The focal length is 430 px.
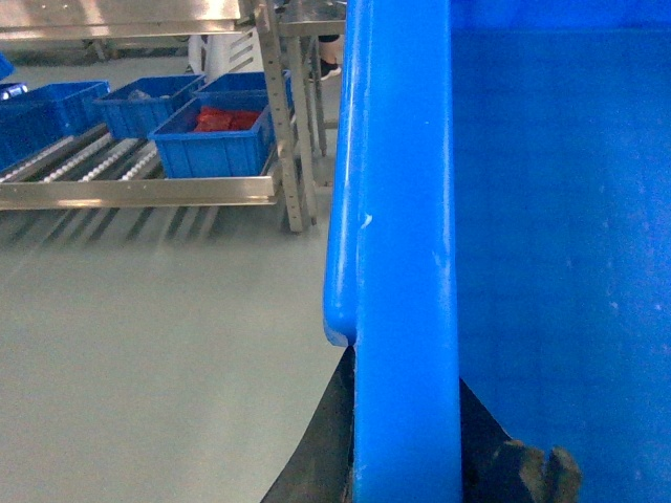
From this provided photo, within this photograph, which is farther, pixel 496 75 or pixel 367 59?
pixel 496 75

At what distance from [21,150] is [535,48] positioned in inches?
80.02

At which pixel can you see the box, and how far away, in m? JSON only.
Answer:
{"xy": [405, 261], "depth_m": 0.067}

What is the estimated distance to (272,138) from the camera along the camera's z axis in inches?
61.71

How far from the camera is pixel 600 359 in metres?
0.211

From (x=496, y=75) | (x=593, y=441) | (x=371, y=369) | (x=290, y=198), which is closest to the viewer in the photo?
(x=371, y=369)

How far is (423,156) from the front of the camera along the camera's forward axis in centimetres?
7.0

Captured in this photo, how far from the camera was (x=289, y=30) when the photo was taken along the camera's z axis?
4.210 feet

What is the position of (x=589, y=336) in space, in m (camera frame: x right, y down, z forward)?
(0.125, 0.040, 0.214)

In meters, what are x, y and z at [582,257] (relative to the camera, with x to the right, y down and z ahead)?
(0.127, -0.001, 0.225)

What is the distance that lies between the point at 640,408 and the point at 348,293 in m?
0.209

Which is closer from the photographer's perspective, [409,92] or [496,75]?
[409,92]

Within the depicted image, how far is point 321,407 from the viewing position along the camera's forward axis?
7.7 centimetres

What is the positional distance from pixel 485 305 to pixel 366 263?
0.557 ft

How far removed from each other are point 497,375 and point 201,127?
1.707m

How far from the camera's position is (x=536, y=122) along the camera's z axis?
0.245 metres

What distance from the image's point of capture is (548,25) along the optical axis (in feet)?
0.808

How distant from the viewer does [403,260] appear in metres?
0.067
